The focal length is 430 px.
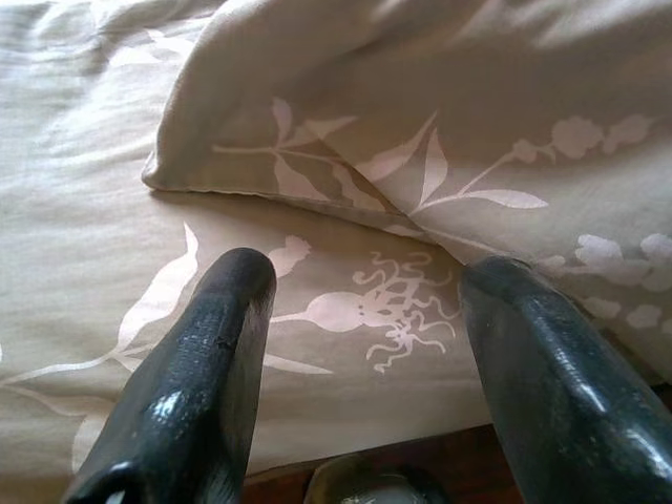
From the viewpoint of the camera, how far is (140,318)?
200 mm

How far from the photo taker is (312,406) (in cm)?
19.6

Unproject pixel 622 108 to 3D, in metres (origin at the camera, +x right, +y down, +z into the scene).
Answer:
(0.095, -0.046, 0.139)

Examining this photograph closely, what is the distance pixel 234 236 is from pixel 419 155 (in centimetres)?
9.9

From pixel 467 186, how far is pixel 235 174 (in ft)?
0.370

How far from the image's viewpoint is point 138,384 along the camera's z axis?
0.060m

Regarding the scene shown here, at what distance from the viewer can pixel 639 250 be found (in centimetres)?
14.1

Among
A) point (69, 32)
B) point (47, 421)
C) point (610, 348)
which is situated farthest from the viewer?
point (69, 32)

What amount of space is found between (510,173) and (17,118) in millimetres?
273

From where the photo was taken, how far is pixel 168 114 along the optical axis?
19.8 cm

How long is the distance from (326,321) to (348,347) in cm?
1.5

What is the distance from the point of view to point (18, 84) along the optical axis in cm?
26.3

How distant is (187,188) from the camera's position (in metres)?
0.220

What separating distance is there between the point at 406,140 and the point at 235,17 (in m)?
0.083

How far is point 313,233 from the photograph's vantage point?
21.2cm

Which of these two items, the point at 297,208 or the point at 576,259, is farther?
the point at 297,208

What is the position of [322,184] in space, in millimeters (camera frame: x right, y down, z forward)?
(-5, -30, 204)

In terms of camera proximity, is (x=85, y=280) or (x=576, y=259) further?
(x=85, y=280)

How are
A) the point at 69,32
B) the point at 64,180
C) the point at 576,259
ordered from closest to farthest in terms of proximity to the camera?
the point at 576,259
the point at 64,180
the point at 69,32

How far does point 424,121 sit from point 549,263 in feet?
0.231

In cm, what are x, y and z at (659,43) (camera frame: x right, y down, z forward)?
(10.1, -6.3, 13.1)

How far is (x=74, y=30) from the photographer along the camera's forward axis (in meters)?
0.279

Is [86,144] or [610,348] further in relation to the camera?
[86,144]
